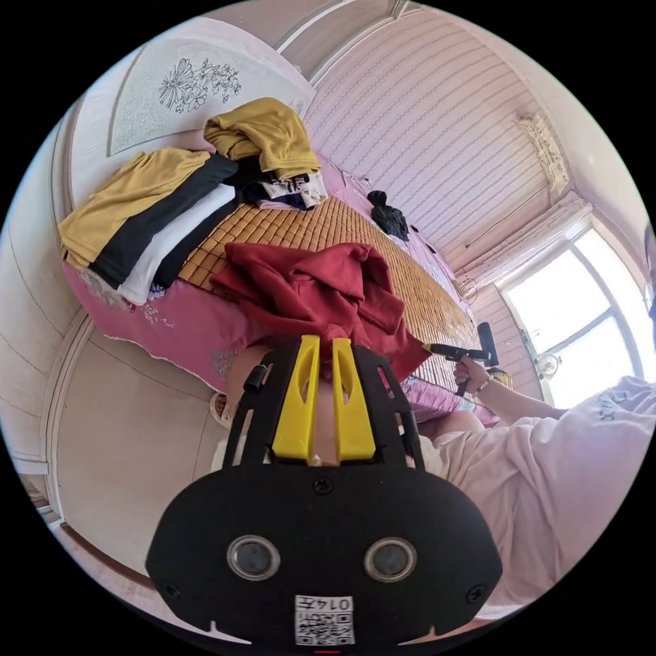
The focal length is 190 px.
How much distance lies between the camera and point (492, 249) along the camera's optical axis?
5.748ft

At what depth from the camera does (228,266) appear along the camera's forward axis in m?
0.280

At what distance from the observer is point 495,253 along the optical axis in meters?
1.714

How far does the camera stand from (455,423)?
542 millimetres

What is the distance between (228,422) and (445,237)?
255.5cm

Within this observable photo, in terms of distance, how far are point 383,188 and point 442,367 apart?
71.58 inches

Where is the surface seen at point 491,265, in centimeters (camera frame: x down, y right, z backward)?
(-84.3, 195.0, -176.2)

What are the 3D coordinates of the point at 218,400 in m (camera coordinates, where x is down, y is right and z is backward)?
(0.203, -0.348, -0.514)

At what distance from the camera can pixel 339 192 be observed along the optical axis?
2.928ft

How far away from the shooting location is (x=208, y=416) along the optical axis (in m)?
0.497

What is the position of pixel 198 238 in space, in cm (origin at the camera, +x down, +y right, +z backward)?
(-16.4, -22.7, -25.8)

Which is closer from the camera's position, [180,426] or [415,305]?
[180,426]

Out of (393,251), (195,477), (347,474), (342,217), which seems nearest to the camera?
(347,474)

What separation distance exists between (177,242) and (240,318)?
163 mm

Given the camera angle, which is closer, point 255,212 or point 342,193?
point 255,212

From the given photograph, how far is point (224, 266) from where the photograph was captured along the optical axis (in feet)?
0.968

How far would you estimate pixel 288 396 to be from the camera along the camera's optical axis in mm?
79

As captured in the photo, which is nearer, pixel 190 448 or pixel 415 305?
pixel 190 448

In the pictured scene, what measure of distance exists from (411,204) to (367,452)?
2245mm

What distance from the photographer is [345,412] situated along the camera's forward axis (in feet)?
0.245

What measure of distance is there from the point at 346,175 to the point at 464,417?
177.6 cm

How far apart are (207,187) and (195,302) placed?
209 mm

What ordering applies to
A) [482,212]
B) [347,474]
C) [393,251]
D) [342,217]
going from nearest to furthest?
[347,474], [342,217], [393,251], [482,212]
